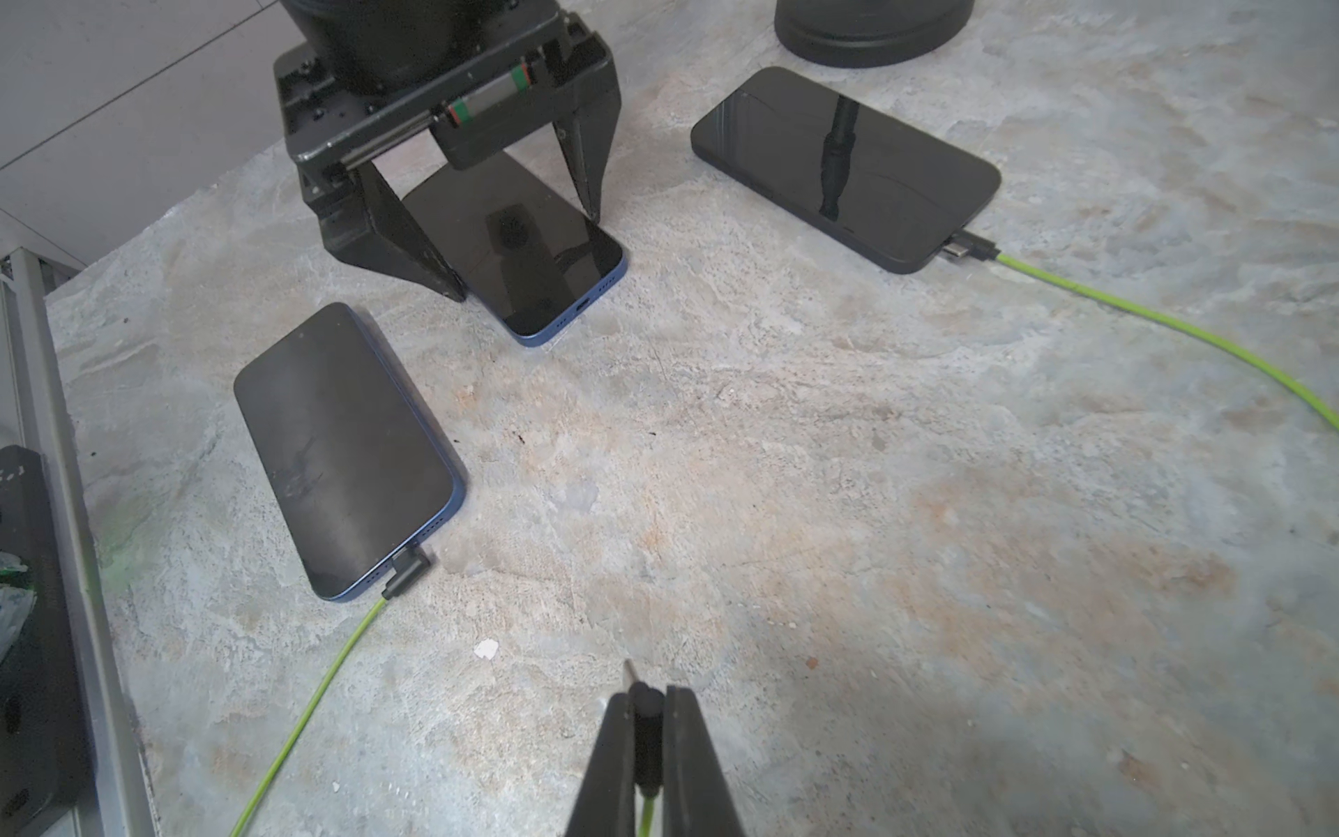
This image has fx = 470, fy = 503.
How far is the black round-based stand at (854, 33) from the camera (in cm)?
26.5
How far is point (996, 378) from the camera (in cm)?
18.6
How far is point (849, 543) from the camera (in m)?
0.170
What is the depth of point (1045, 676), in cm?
14.4
